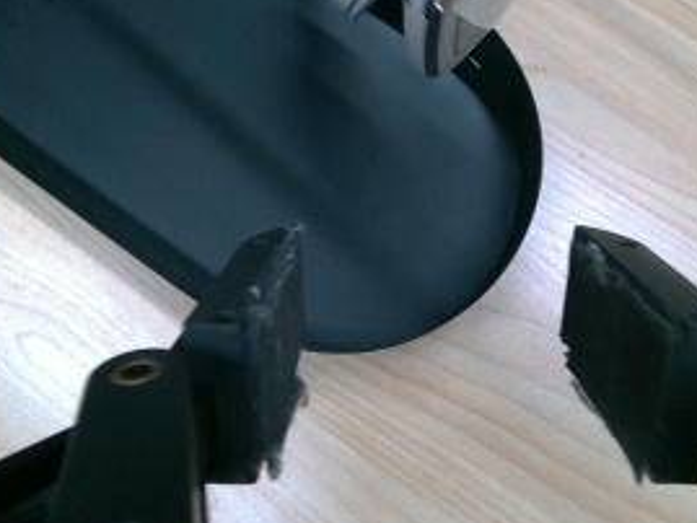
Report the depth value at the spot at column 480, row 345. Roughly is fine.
The spot at column 480, row 345 sits about 23 cm away.

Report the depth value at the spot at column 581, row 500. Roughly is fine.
The spot at column 581, row 500 sits about 22 cm away.

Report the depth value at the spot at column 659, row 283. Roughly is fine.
The spot at column 659, row 283 sits about 8 cm away.

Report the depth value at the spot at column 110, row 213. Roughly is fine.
The spot at column 110, row 213 sits about 24 cm away.

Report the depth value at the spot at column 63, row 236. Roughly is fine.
The spot at column 63, row 236 sits about 24 cm away.

